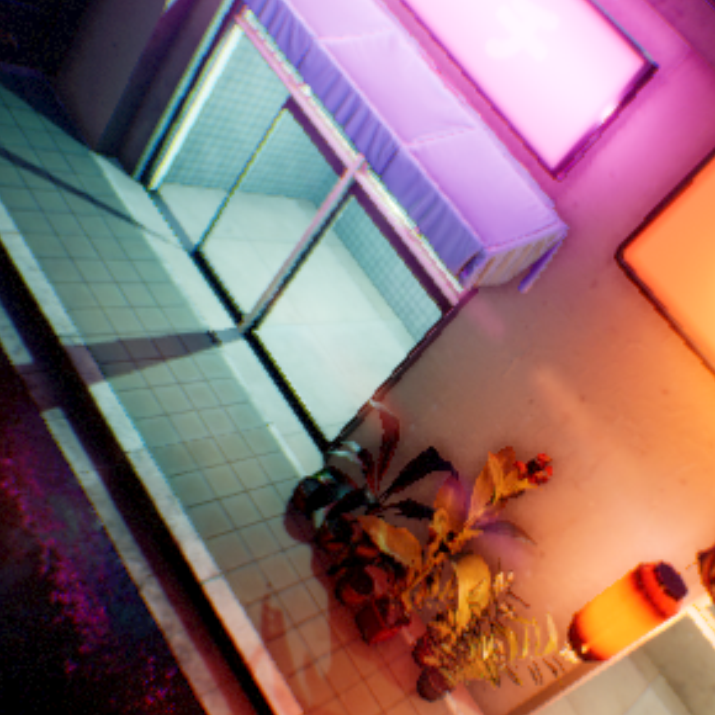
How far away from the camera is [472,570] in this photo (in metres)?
6.65

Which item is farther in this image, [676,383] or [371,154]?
[371,154]

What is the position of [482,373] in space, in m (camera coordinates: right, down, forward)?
(1.17, 0.15, 7.15)

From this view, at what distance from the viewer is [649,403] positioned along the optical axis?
6091 millimetres

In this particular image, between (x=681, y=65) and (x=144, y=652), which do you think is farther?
(x=144, y=652)

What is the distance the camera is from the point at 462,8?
6.77 metres

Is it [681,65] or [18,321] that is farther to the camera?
[18,321]

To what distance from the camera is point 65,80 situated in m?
10.5

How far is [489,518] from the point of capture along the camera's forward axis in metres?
7.21

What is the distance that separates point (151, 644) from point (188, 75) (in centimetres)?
625

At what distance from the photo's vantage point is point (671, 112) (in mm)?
5817

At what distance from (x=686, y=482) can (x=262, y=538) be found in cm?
389

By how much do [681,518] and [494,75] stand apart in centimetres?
397

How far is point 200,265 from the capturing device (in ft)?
32.5

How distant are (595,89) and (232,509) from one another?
4856 mm

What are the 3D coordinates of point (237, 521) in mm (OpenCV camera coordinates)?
(-1060, 1536, 7507)

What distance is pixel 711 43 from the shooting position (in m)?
5.33

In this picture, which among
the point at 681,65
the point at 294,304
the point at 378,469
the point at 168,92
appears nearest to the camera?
the point at 681,65

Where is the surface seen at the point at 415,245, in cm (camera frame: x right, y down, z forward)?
(60, -107, 771)

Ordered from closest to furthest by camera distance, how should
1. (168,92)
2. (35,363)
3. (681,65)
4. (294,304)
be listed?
1. (681,65)
2. (35,363)
3. (168,92)
4. (294,304)

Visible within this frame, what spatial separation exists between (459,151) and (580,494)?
3.10 m

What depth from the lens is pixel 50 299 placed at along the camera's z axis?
8.21 m

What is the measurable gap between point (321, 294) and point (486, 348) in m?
4.26
